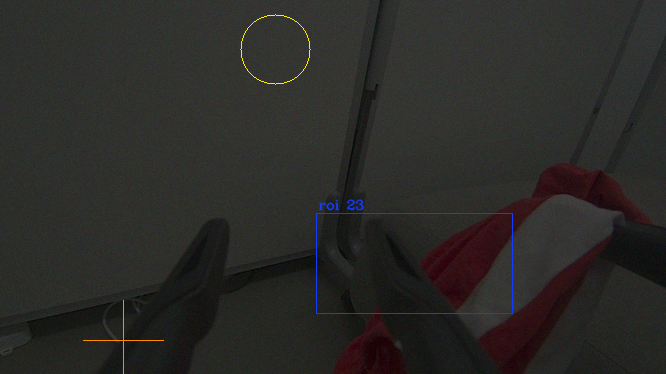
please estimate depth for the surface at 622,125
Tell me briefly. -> Depth: 1.449 metres.
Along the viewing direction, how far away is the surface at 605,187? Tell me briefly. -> The surface at 605,187 sits about 0.493 metres away.
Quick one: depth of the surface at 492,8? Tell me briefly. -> Depth: 0.923 metres.
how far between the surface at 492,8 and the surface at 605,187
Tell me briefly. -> roughly 0.617 metres
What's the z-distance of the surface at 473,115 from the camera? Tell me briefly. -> It's roughly 1.058 metres from the lens.
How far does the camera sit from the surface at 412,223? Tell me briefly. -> Its depth is about 0.603 metres.
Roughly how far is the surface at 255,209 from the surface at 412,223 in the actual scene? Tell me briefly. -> Looks like 0.354 metres.
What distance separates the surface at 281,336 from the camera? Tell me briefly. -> 0.752 metres.
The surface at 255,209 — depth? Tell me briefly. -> 0.788 metres from the camera.
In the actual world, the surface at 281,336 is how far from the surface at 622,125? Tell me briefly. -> Looks like 1.519 metres.
